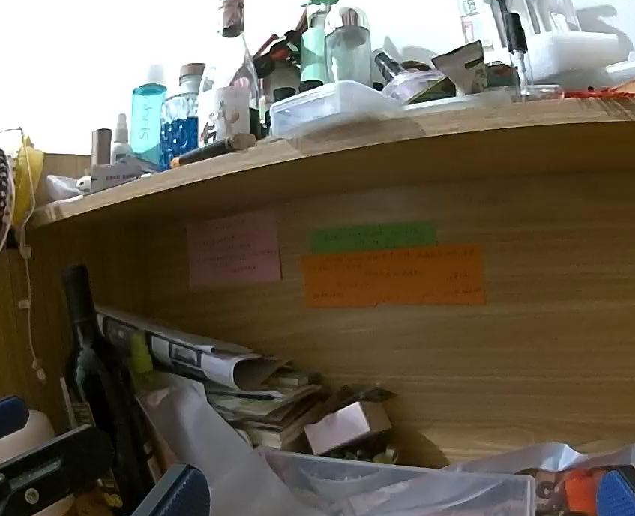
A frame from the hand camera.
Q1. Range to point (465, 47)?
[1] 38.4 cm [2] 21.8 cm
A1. 2

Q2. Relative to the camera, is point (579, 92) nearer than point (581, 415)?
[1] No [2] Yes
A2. 2

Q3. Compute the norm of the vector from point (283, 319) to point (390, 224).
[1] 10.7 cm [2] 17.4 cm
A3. 2

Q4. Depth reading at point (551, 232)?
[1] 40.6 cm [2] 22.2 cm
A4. 1

